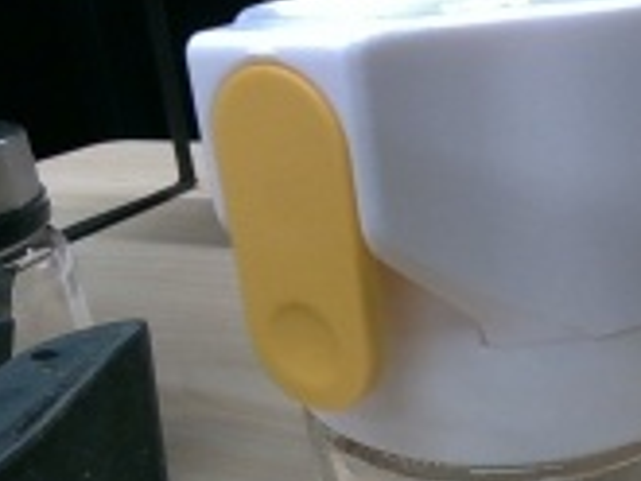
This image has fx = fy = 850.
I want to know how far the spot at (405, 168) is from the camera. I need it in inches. ~4.1 inches
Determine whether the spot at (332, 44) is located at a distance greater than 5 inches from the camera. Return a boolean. false
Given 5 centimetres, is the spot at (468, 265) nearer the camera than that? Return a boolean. false
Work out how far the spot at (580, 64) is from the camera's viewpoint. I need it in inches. ~3.9 inches
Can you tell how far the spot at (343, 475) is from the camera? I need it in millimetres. ~140 millimetres
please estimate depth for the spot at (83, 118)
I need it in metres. ~1.487 metres
